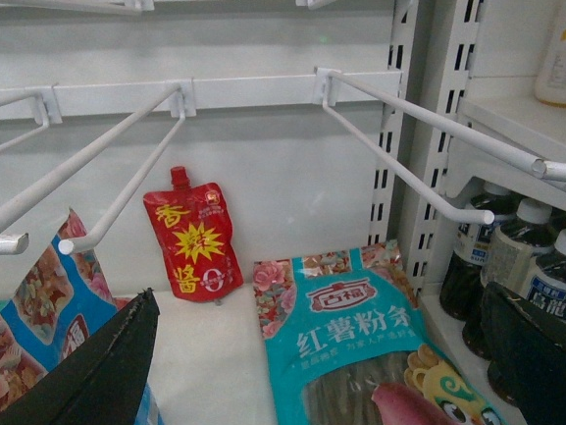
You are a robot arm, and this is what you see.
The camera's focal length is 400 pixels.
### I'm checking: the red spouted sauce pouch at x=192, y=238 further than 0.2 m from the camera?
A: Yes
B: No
A

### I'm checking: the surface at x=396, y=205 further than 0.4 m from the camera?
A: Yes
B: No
A

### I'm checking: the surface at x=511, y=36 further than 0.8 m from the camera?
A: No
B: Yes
A

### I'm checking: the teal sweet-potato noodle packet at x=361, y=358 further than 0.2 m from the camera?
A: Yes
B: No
A

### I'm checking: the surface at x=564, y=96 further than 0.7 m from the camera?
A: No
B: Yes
A

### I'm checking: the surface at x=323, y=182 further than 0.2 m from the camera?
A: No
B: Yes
B

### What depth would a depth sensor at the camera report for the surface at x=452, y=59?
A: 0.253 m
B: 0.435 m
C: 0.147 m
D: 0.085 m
B

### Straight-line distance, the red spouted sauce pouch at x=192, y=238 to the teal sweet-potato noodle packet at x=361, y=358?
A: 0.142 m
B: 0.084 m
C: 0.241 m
C

